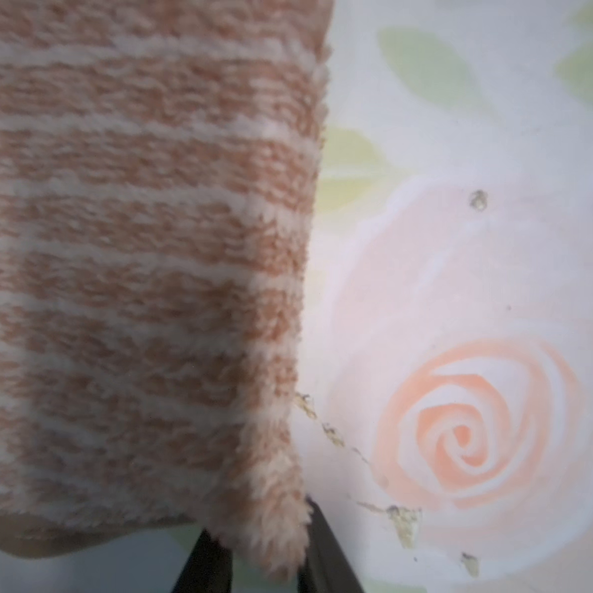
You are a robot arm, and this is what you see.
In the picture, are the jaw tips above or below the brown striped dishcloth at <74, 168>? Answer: Below.
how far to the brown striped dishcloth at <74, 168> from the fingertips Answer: Approximately 9 centimetres.
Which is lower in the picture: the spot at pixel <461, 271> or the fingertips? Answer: The fingertips.
